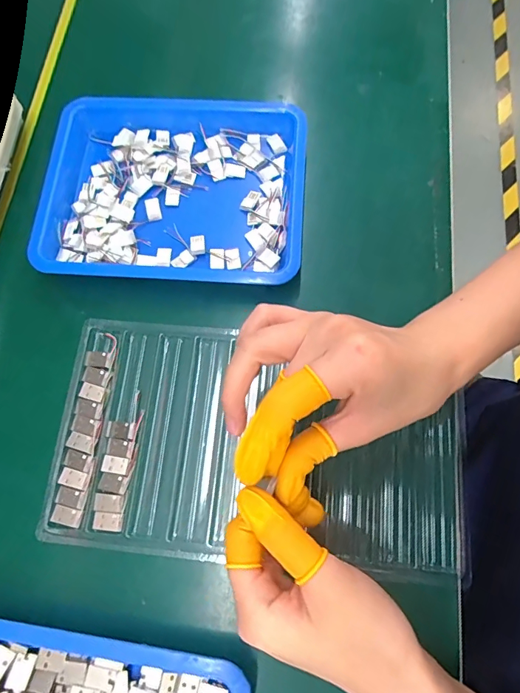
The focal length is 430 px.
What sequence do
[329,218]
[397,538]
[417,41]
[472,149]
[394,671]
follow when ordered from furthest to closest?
[472,149] → [417,41] → [329,218] → [397,538] → [394,671]

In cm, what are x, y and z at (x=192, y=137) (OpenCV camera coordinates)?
(-6.2, -19.1, 39.0)

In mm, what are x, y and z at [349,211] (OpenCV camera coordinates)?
(78, -118, 373)

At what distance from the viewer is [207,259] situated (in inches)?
13.85

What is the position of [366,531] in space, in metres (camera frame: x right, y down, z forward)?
(0.074, 0.129, 0.296)

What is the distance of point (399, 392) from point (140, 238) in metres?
0.254

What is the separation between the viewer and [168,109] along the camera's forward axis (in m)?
0.384

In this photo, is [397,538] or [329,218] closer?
[397,538]

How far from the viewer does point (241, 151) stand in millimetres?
383

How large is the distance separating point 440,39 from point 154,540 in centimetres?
51.7

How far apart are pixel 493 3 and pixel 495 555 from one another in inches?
74.96

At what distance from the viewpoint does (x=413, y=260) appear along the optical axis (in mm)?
355

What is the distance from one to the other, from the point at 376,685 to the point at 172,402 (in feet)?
0.685

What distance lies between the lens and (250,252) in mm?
356

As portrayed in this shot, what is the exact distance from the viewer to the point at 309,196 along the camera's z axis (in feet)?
1.253

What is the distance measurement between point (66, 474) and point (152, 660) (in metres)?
0.131

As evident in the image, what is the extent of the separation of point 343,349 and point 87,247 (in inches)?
10.11

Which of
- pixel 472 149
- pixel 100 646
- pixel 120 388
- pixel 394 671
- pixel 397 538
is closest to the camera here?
pixel 394 671

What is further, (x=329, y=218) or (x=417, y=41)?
(x=417, y=41)

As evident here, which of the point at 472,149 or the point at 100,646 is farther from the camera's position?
the point at 472,149

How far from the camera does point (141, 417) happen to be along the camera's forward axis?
1.040 ft

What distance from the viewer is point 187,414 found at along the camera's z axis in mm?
322

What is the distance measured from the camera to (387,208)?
1.209 feet
